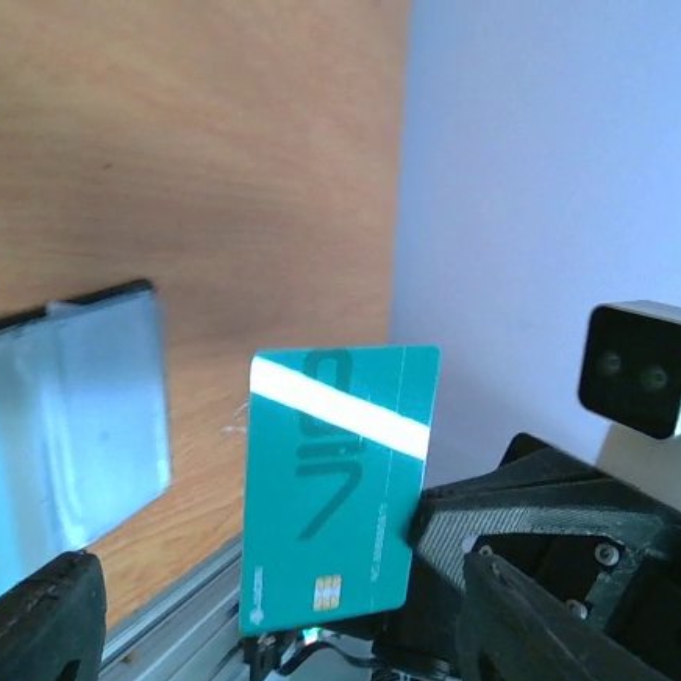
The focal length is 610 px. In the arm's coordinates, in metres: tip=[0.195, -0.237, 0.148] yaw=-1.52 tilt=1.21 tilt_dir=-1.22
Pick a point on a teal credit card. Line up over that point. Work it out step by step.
Teal credit card: pixel (338, 436)
Where the gripper would land: left of the picture
Offset right in the picture ~ 0.068 m
Offset up in the picture ~ 0.005 m
Picture right, in the arm's axes = (cos(yaw), sin(yaw)) = (cos(-1.52), sin(-1.52)) = (0.051, -0.999)
Picture up, in the arm's axes = (-sin(yaw), cos(yaw)) = (0.999, 0.051)
Move = offset right * picture right + offset up * picture up = 0.068 * (0.051, -0.999) + 0.005 * (0.999, 0.051) = (0.008, -0.068) m
Target = tip + move = (0.195, -0.237) + (0.008, -0.068) = (0.203, -0.305) m
Distance to move = sqrt(0.008**2 + (-0.068)**2) = 0.068 m
Lined up already (within 0.02 m)? 0.068 >= 0.02, so no
